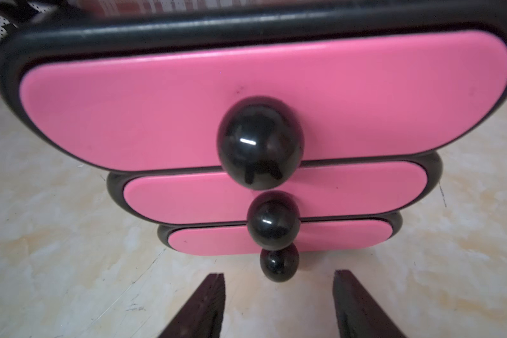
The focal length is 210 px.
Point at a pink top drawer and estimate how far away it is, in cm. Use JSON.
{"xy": [379, 95], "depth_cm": 7.6}
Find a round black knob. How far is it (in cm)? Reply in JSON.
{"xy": [260, 139], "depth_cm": 7.0}
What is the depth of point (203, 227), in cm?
14.6
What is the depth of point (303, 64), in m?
0.070
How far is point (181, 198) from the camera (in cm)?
12.1
